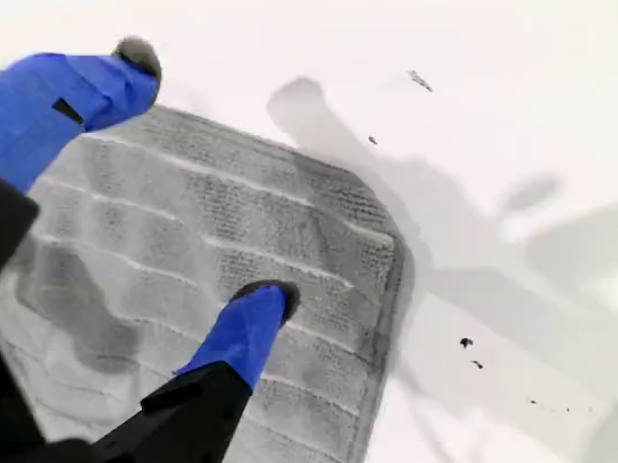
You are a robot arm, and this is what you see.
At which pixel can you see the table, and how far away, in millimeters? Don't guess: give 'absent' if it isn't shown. (464,60), 145 mm
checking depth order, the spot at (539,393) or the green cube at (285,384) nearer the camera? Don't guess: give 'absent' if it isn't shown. absent
